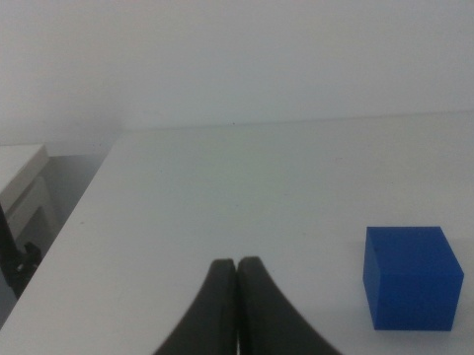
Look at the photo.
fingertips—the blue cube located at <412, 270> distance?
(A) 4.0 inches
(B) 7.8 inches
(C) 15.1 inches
(B)
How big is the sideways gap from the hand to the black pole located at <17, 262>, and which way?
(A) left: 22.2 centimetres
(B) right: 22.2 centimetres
(A)
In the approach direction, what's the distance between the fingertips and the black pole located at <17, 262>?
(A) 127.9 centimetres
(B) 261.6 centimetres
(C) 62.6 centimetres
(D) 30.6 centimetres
(D)
